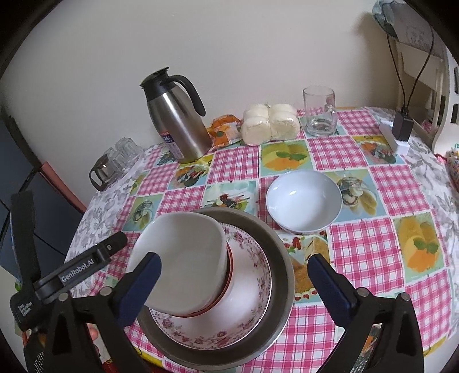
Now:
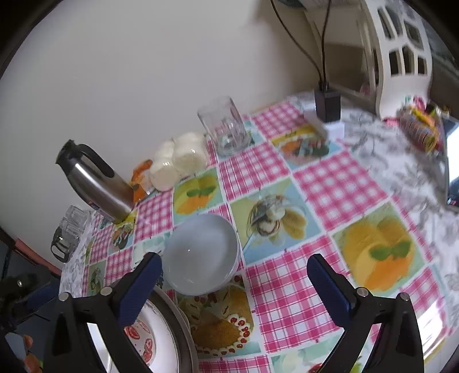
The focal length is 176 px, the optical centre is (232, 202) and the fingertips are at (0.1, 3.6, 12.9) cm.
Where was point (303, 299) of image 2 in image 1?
[369, 260]
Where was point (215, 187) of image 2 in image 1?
[305, 156]
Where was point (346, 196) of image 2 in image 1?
[404, 197]
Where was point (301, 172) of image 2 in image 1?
[375, 168]
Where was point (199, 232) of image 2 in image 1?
[300, 184]
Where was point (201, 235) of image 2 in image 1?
[304, 186]
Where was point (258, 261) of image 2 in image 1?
[340, 222]
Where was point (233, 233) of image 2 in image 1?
[336, 191]
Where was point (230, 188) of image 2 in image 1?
[320, 161]
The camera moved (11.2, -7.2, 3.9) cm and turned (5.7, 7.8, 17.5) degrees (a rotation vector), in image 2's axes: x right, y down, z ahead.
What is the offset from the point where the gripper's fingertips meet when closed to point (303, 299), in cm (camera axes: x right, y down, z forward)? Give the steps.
In image 1: (369, 260)
Lens distortion: too large to triangulate
Depth by eye ≈ 17.6 cm
Right of the camera ≈ 8.4 cm
Down from the camera ≈ 11.7 cm
Offset = (right, down, depth) − fingertips = (8.4, 11.7, 17.6) − (0.1, 3.6, 12.9) = (8.3, 8.1, 4.7) cm
Between the fingers? no
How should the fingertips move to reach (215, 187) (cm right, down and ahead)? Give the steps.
In image 1: (305, 156)
Lens distortion: too large to triangulate
Depth by eye ≈ 34.5 cm
Right of the camera ≈ -3.5 cm
Down from the camera ≈ -2.9 cm
Offset = (right, down, depth) − fingertips = (-3.5, -2.9, 34.5) − (0.1, 3.6, 12.9) = (-3.6, -6.5, 21.6) cm
Between the fingers? no
